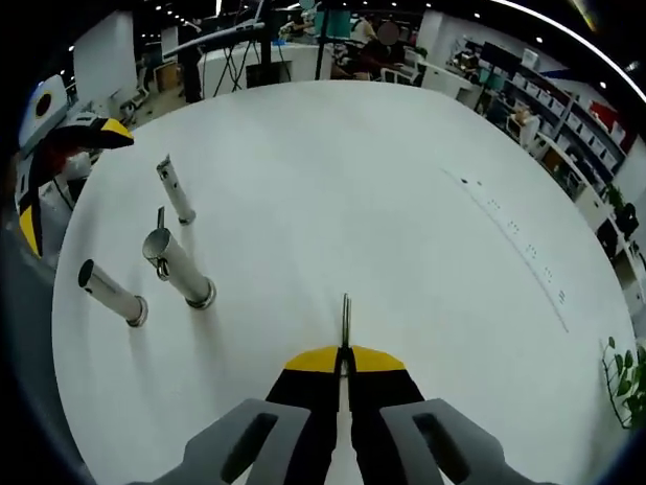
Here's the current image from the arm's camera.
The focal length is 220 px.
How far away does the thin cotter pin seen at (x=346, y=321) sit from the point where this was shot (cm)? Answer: 14.1 centimeters
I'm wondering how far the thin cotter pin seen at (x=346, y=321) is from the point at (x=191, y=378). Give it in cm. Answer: 11.5 centimeters
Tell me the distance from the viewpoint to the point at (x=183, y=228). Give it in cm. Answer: 17.6 centimeters
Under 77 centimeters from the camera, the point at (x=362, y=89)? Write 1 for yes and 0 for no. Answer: 1
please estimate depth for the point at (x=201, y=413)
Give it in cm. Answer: 9.3 centimeters
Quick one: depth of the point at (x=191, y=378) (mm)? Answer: 106 millimeters
